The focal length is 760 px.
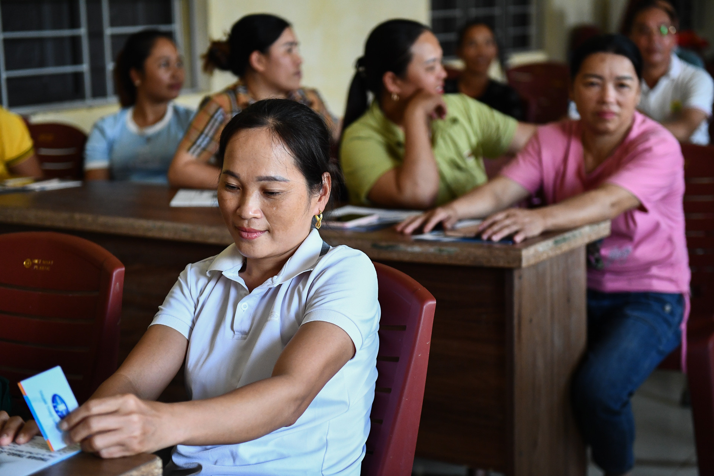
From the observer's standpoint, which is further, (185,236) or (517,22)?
(517,22)

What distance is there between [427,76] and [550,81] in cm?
320

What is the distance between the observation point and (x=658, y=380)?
3.09 meters

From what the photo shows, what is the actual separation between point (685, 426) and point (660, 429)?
0.30ft

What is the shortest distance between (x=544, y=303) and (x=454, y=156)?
818mm

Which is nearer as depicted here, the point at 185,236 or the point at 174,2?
the point at 185,236

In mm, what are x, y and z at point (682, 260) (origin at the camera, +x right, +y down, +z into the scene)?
(912, 64, 2123)

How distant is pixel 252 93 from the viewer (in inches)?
114

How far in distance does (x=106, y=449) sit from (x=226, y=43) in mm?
2310

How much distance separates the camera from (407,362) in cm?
123

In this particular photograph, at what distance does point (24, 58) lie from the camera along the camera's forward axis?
4172mm

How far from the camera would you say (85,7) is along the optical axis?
4352mm

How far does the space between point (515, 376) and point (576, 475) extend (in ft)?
1.59

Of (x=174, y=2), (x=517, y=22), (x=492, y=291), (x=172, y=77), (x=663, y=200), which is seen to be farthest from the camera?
(x=517, y=22)

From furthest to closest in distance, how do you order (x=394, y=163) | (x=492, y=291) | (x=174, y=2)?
1. (x=174, y=2)
2. (x=394, y=163)
3. (x=492, y=291)

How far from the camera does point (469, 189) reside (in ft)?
8.40

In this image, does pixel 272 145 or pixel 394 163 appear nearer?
pixel 272 145

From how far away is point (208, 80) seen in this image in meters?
5.02

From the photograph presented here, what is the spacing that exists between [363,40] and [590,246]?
4.17 m

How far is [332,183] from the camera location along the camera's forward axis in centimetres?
137

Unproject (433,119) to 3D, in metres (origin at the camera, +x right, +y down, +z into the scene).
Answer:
(0.25, -0.38, 2.43)

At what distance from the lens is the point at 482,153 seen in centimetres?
269

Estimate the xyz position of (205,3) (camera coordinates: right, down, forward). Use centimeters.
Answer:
(-96, -150, 484)
